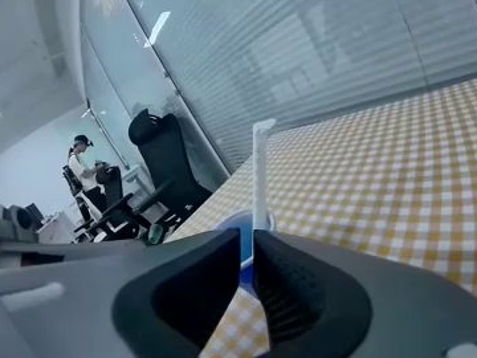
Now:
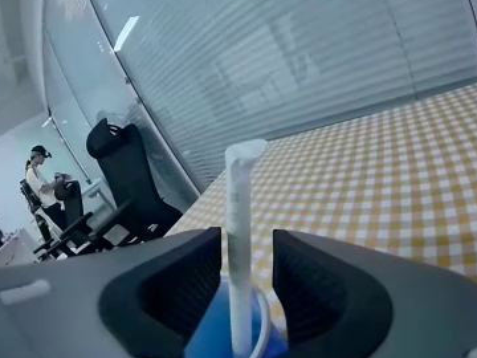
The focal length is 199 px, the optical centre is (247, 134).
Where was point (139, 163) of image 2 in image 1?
[177, 149]
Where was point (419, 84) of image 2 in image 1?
[430, 77]
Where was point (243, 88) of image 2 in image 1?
[274, 79]
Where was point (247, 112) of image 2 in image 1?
[277, 101]
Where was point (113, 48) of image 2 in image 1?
[149, 42]
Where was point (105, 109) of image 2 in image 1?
[142, 101]
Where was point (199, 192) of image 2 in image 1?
[228, 178]
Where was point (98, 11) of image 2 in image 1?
[134, 7]
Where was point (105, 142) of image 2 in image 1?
[145, 130]
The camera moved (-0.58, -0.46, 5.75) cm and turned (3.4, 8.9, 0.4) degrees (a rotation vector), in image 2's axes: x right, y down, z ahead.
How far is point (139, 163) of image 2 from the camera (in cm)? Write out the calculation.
Same point in image 1: (177, 149)
Lens distortion: too large to triangulate
Estimated depth ≈ 94.3 cm
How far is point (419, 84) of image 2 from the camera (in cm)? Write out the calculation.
Same point in image 1: (430, 77)
Lens distortion: too large to triangulate
Estimated depth ≈ 32.7 cm
